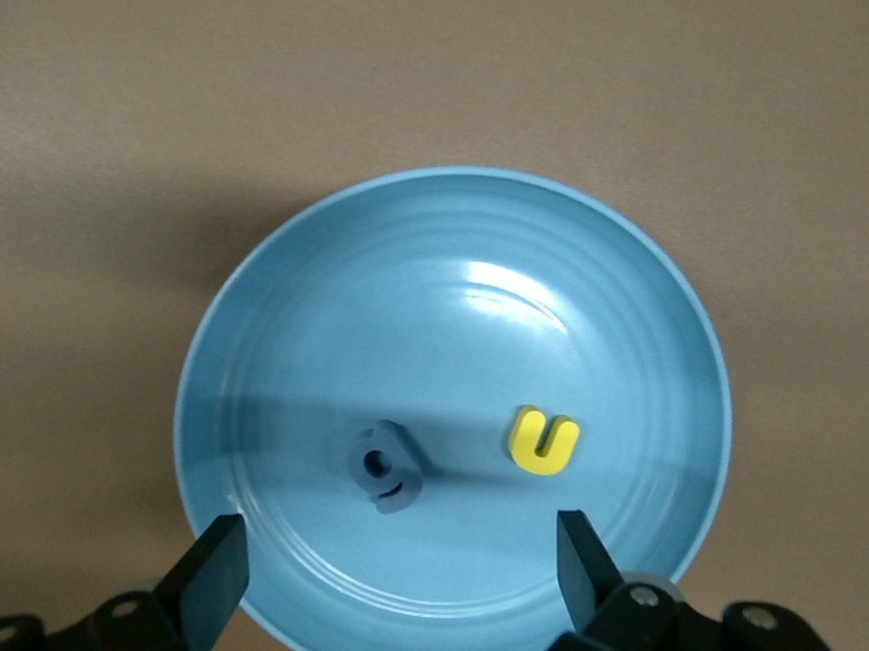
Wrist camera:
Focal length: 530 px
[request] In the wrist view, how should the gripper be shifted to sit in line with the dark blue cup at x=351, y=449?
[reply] The camera can't see the dark blue cup from here.
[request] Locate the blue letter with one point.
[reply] x=383, y=467
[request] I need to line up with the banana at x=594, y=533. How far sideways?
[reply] There isn't a banana in this view.
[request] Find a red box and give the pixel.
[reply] I can't tell, because I don't see any red box.
